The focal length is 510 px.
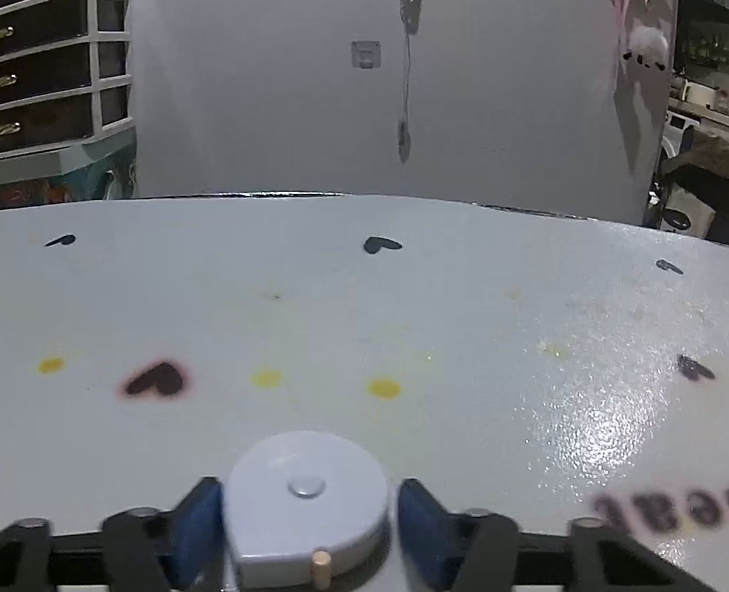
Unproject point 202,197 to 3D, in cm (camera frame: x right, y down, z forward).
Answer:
(-14.5, -9.3, 44.7)

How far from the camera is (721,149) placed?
0.89m

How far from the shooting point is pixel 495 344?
0.26 meters

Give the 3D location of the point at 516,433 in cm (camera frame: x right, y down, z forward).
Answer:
(6.3, 5.4, 19.9)

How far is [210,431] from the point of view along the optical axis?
18.8 cm

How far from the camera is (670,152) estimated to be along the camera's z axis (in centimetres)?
97.9

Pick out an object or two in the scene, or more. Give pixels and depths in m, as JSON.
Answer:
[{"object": "white round tape measure", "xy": [305, 509], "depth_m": 0.139}, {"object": "white table", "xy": [450, 309], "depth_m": 0.289}]

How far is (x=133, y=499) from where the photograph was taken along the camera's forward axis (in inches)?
6.03

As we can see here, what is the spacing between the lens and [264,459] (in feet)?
0.51

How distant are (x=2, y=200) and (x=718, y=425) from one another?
3.129 feet

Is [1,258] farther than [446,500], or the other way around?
[1,258]

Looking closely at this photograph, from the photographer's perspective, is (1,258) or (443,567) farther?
(1,258)

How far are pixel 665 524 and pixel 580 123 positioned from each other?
99.7 centimetres

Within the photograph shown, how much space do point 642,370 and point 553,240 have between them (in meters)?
0.18

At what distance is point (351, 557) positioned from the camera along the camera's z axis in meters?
0.13

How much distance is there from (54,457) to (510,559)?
0.17m

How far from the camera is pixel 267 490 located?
14.4 centimetres

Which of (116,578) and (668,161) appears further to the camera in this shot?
(668,161)
